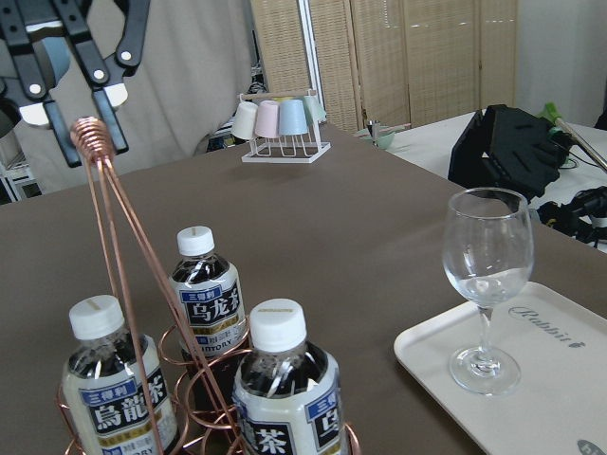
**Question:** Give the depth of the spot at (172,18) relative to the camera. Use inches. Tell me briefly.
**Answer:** The estimated depth of the spot at (172,18) from the camera is 67.7 in.

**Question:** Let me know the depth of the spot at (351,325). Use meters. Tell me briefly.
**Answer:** Measured from the camera, the spot at (351,325) is 0.563 m away.

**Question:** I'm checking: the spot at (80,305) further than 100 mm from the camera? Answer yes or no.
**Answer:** Yes.

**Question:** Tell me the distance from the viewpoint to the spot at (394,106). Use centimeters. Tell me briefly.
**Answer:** Measured from the camera, the spot at (394,106) is 213.3 cm away.

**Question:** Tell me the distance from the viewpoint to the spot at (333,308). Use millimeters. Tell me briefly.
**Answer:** Looking through the camera, the spot at (333,308) is about 600 mm away.

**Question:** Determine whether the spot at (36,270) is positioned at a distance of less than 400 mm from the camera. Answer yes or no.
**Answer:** No.

